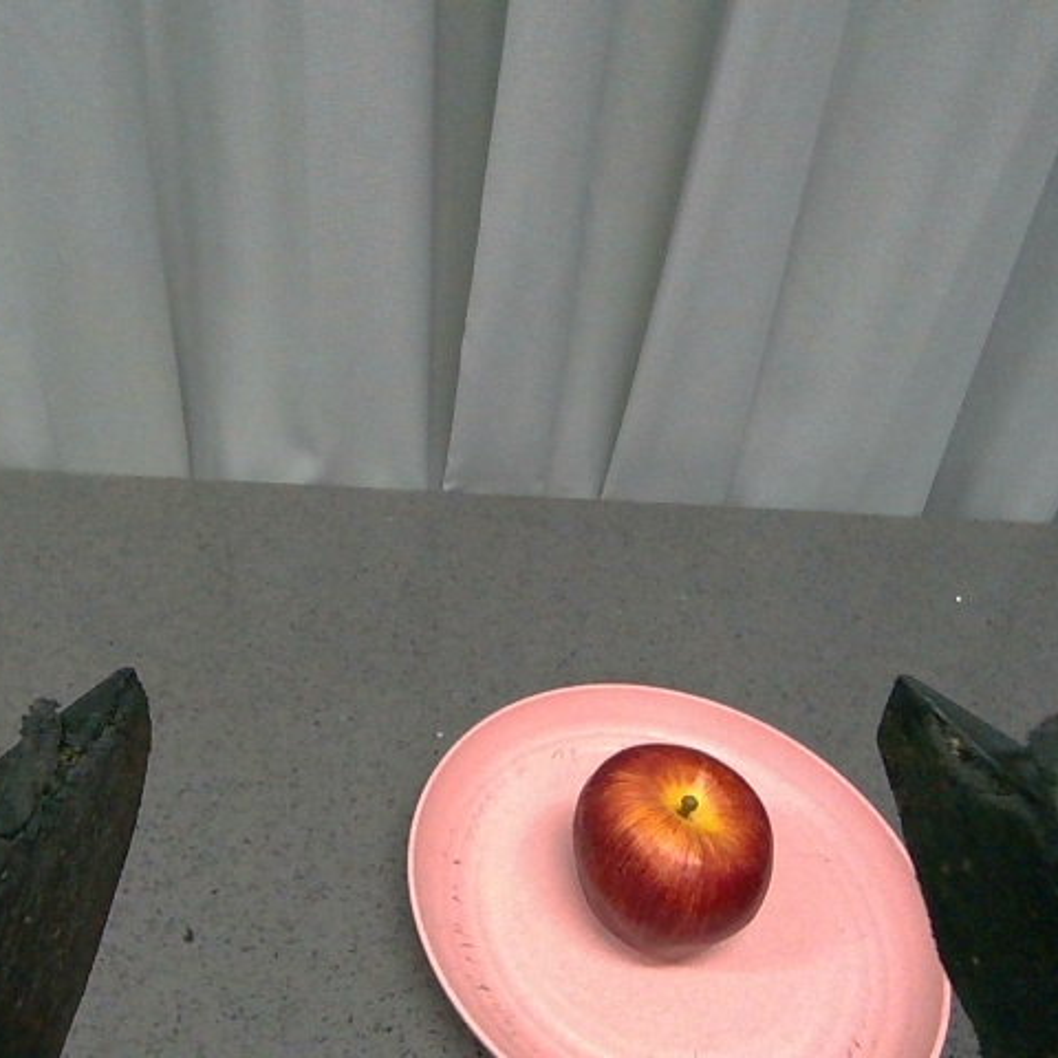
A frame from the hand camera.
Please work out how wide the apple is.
About 7.7 cm.
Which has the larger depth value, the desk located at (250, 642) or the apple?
The more distant is the desk.
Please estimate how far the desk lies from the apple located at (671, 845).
That's roughly 28.4 cm.
